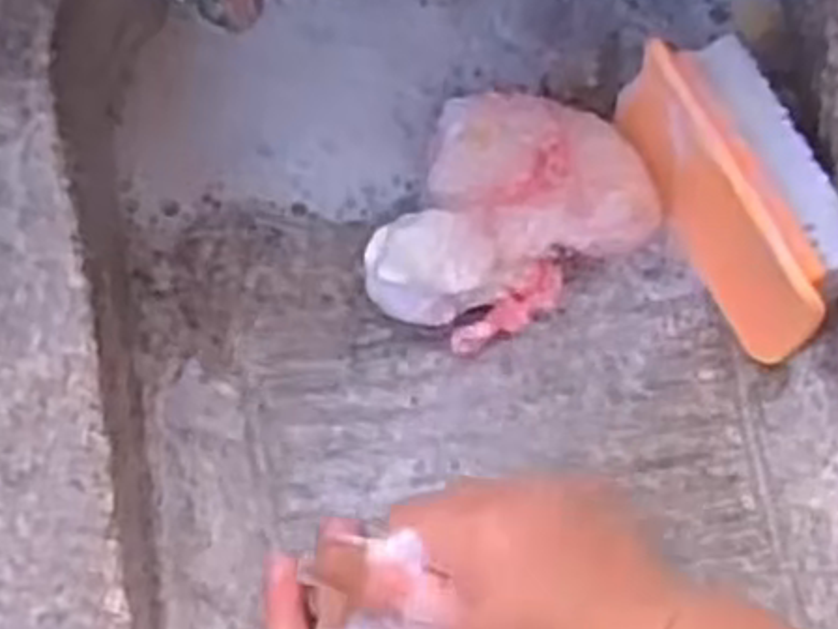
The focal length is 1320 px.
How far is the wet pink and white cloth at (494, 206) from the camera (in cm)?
55.8
